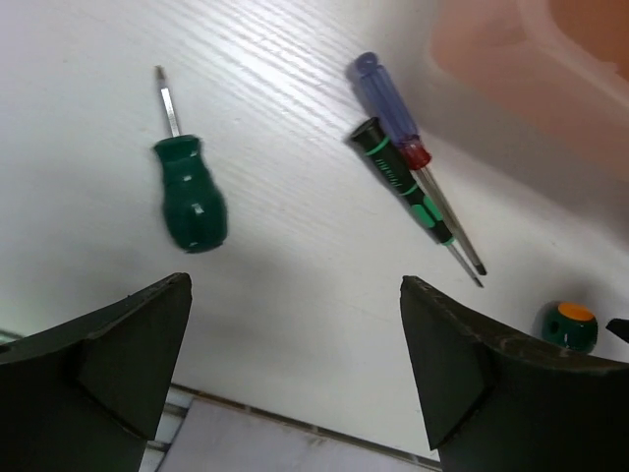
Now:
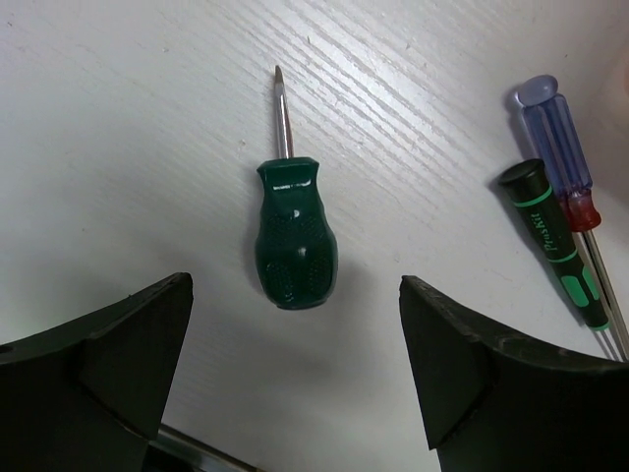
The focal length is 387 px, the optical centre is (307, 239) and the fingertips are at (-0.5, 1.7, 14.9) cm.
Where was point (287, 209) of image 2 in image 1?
[181, 176]
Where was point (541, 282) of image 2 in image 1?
[400, 213]
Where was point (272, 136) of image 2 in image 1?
[163, 121]
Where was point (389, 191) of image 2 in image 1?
[267, 154]
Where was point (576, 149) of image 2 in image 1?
[400, 106]
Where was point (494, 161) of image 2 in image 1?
[347, 122]
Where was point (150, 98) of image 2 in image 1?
[61, 101]
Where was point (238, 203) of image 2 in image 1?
[147, 177]
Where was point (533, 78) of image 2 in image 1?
[361, 55]
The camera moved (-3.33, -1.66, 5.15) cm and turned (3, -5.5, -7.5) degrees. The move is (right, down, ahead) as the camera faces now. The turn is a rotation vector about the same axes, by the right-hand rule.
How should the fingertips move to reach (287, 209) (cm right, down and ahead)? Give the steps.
Same point in image 1: (181, 176)
Lens distortion: small
With the camera's turn undone = (181, 176) rotated by (-3, 5.5, 7.5) degrees = (229, 185)
Parallax in x = 229 - 287 = -58 px
Pixels from centre = 229 - 307 = -78 px
Depth = (focal length · move right - pixels from centre · move ahead) / parallax = (387 · (-3.33) - (-78) · 5.15) / (-58) = (-1288.71 - (-401.7)) / (-58) = -887.01 / (-58) = 15.3 cm
Right of the camera = (x - centre x) · depth / focal length = (287 - 307) · 15.3 / 387 = -0.8 cm
Down from the camera = (y - centre y) · depth / focal length = (209 - 239) · 15.3 / 387 = -1.2 cm
Offset = (right, down, depth) - fingertips = (-0.8, -1.2, 15.3) - (-0.5, 1.7, 14.9) = (-0.3, -2.9, 0.4) cm
If I closed now, would that point be between the fingertips? no
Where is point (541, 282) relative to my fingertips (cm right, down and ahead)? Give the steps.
Same point in image 1: (400, 213)
Lens distortion: small
With the camera's turn undone = (400, 213) rotated by (-3, 5.5, 7.5) degrees = (441, 248)
Parallax in x = 441 - 541 = -100 px
Pixels from centre = 441 - 307 = 134 px
Depth = (focal length · move right - pixels from centre · move ahead) / parallax = (387 · (-3.33) - 134 · 5.15) / (-100) = (-1288.71 - 690.1) / (-100) = -1978.81 / (-100) = 19.8 cm
Right of the camera = (x - centre x) · depth / focal length = (541 - 307) · 19.8 / 387 = 12.0 cm
Down from the camera = (y - centre y) · depth / focal length = (282 - 239) · 19.8 / 387 = 2.2 cm
Offset = (right, down, depth) - fingertips = (12.0, 2.2, 19.8) - (-0.5, 1.7, 14.9) = (12.5, 0.5, 4.9) cm
If I closed now, would that point be between the fingertips? no
